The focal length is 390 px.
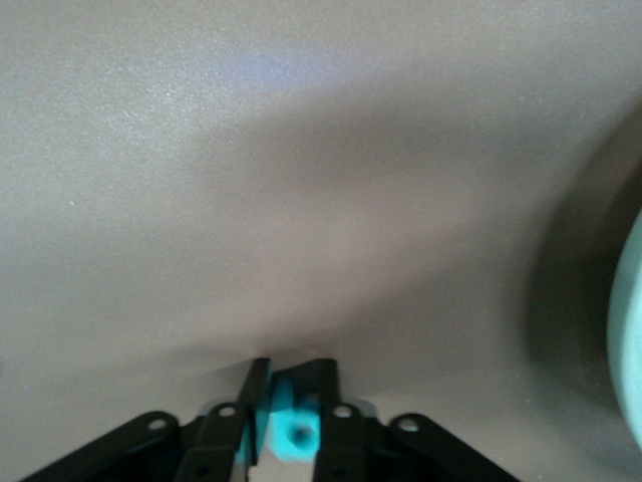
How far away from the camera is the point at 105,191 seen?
0.137 metres

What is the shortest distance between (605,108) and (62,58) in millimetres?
180

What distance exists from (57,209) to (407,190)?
0.412 feet

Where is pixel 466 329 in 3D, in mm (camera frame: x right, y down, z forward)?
(56, 34, 152)

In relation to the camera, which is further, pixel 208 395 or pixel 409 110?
pixel 208 395

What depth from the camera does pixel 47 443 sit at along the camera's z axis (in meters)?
0.168

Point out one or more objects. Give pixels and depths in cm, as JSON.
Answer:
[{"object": "teal letter", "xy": [290, 427], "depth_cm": 14.4}]

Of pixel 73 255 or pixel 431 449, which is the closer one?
pixel 431 449

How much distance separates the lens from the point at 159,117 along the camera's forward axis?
13.0 cm

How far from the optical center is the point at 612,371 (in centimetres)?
12.8

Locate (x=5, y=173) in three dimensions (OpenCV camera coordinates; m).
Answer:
(-0.112, -0.024, 0.135)

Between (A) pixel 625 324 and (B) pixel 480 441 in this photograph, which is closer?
(A) pixel 625 324

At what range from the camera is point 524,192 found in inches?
5.38

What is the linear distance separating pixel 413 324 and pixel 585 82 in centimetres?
10.2

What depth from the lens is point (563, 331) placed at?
0.497 ft

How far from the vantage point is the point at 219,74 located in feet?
0.414

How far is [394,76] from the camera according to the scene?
0.415ft

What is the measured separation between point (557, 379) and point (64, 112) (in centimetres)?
21.0
